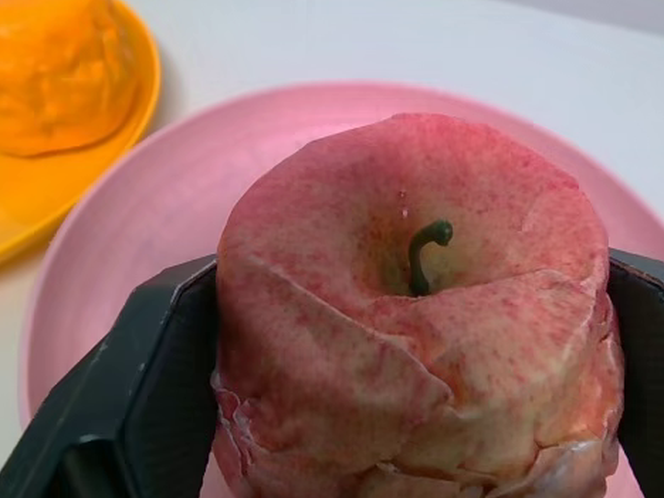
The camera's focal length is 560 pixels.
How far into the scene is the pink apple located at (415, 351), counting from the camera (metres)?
0.068 metres

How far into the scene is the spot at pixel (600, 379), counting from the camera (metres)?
0.074 metres

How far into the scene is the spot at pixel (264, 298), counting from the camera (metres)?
0.075 metres

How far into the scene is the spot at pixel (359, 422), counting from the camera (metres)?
0.066 metres

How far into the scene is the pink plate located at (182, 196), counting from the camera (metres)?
0.196 metres

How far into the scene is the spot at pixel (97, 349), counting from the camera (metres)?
0.068 metres

